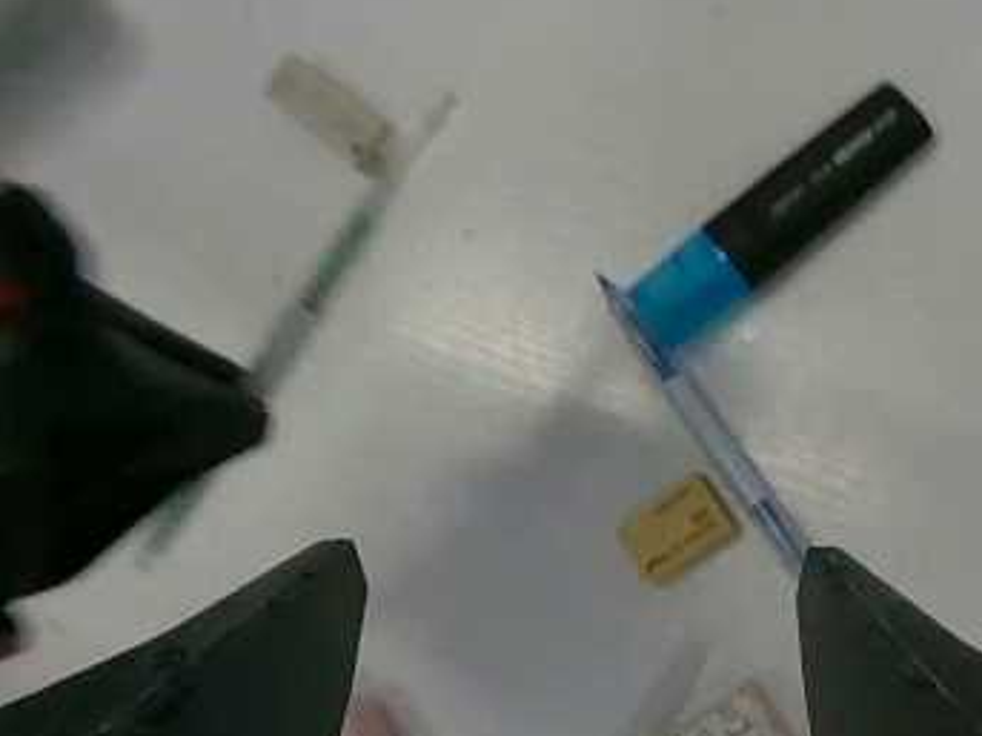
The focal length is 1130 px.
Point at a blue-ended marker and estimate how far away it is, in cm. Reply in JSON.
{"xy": [831, 176], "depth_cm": 34.2}
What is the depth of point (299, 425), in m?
0.408
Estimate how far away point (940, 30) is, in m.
0.350
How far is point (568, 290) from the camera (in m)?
0.380
